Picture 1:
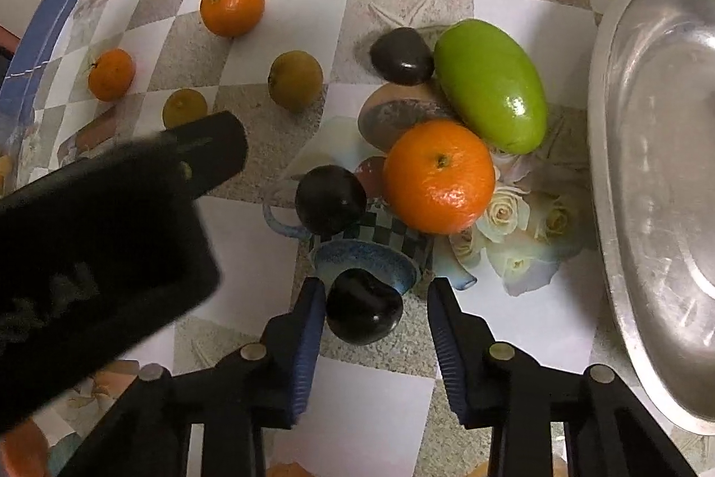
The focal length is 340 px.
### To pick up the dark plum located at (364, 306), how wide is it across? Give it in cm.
2.7

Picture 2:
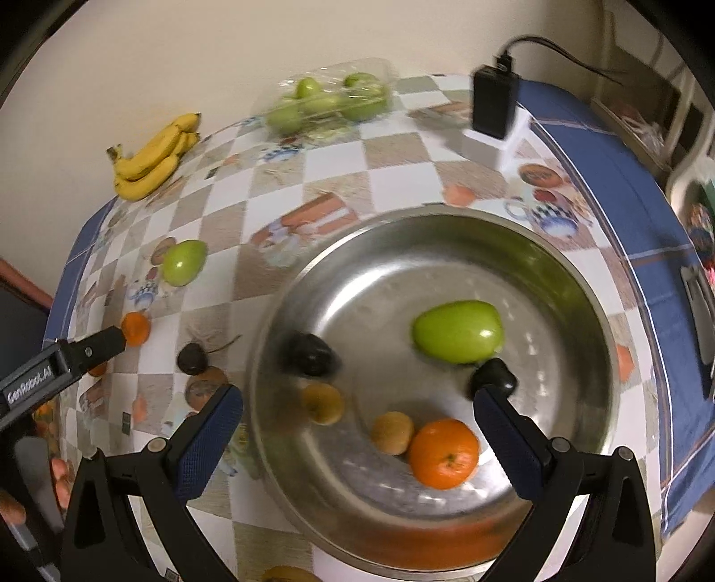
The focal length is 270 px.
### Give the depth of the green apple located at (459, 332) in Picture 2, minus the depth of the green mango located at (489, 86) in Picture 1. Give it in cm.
3.0

